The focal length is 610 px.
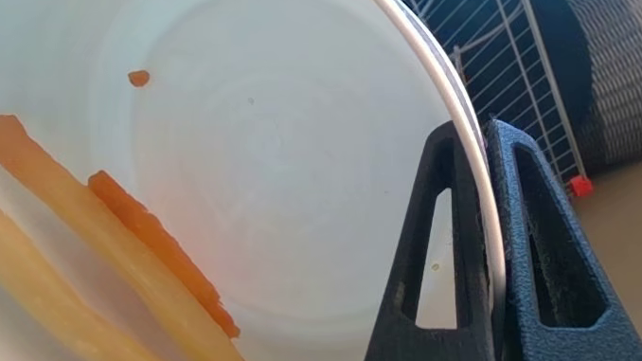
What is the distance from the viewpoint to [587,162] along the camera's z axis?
3.352ft

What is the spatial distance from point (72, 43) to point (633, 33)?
0.99 metres

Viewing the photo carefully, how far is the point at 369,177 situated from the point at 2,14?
7.8 centimetres

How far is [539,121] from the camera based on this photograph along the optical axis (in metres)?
0.97

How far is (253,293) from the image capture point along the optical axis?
16.9 cm

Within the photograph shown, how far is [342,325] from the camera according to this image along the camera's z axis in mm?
160

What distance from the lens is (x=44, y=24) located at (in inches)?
5.15

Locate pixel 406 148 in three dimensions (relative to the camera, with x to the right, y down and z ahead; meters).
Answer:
(0.018, -0.007, 0.128)

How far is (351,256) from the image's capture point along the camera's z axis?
0.506 ft

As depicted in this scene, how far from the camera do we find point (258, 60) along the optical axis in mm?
139

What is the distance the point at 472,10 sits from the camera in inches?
35.86

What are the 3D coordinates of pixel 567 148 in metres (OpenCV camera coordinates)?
(0.423, -0.055, 0.988)

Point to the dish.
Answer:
[136, 130]
